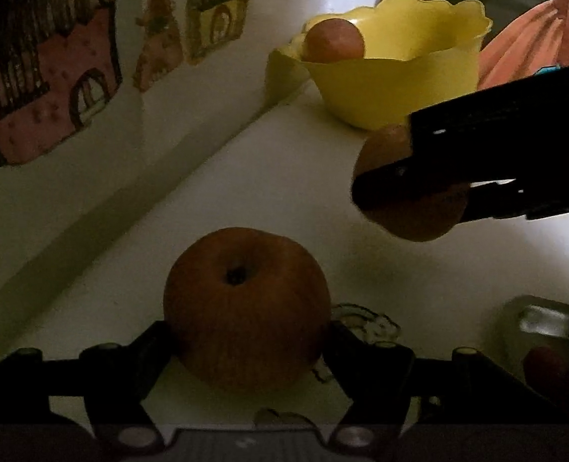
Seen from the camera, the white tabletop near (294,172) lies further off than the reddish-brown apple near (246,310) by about 6.6in.
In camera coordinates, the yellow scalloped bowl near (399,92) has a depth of 11.3in.
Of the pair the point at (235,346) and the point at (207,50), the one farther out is the point at (207,50).
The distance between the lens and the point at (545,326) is 8.1in.
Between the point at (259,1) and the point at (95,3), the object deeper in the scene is the point at (259,1).
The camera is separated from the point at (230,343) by 4.5in.
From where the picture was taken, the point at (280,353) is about 4.7in away.
